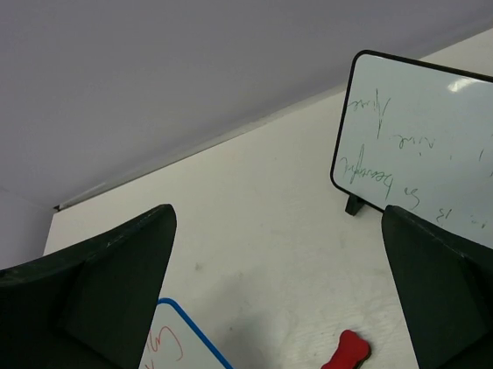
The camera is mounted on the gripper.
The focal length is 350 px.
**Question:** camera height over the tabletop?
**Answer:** 49.8 centimeters.

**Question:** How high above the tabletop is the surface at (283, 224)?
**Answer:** 0.0 centimeters.

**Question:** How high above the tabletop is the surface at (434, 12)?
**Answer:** 5.5 centimeters.

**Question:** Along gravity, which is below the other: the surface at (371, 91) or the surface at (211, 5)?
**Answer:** The surface at (371, 91).

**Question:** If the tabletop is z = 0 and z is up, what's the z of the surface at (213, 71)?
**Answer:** 14.9 centimeters.

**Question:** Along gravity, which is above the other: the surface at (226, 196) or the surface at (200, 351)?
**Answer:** The surface at (200, 351).

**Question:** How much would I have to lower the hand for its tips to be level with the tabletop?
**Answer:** 37.6 centimeters.

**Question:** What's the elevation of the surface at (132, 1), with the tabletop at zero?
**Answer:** 32.3 centimeters.

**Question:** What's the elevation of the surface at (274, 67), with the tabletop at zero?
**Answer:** 9.5 centimeters.

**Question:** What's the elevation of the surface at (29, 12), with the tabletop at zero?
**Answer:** 38.4 centimeters.

